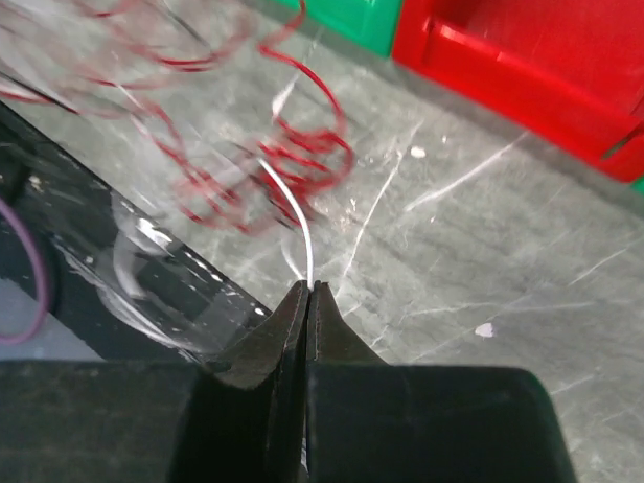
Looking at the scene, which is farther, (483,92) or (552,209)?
(552,209)

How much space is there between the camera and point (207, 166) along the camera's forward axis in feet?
0.880

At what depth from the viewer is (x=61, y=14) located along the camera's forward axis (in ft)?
0.939

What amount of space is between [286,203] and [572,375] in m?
0.187

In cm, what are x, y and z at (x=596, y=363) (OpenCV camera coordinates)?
(14.5, 6.4, 21.3)

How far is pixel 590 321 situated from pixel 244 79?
0.781 ft

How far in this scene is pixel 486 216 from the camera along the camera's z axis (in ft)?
0.720

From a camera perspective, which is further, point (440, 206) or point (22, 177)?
point (22, 177)

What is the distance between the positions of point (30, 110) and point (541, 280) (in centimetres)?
36.8

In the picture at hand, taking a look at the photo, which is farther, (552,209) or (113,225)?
(113,225)

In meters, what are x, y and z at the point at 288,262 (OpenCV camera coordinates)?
(-0.021, 0.014, 0.261)

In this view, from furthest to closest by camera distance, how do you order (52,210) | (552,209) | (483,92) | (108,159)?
(52,210) > (108,159) > (552,209) > (483,92)

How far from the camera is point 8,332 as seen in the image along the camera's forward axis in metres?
0.347

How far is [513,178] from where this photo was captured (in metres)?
0.212

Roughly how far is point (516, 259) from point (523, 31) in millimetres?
115

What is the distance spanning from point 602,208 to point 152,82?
0.910ft

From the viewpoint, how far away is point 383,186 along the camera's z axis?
23.5 centimetres

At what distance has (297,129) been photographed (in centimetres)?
24.5

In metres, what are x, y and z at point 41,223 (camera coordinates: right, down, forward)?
(-0.218, -0.014, 0.318)

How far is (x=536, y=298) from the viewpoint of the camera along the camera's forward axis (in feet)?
0.715

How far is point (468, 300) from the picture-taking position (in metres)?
0.229

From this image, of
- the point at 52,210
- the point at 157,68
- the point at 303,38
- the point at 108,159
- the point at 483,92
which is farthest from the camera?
the point at 52,210

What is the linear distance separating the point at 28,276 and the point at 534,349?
369 mm
